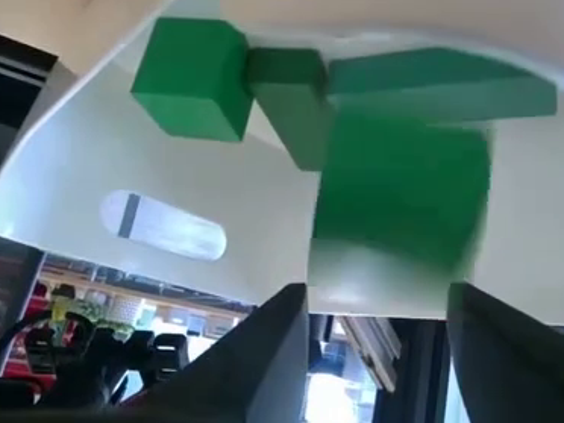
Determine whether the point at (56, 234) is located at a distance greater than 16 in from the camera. no
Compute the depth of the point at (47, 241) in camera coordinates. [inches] 7.4 in
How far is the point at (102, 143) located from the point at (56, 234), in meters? 0.040 m
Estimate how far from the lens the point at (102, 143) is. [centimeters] 20.4 cm
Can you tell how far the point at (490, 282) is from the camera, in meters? 0.184 m
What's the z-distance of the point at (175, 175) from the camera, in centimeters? 22.7 cm
